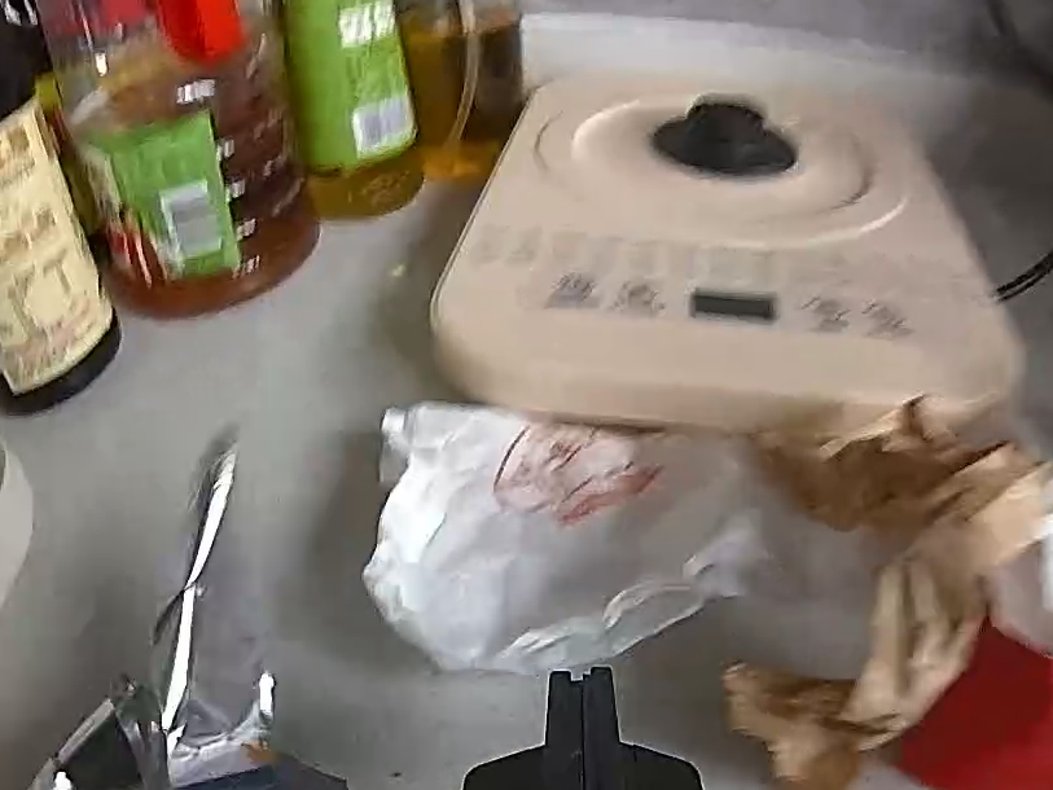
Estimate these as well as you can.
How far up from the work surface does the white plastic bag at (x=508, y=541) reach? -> 2.9 centimeters
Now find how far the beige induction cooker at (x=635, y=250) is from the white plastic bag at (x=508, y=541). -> 10.6 centimeters
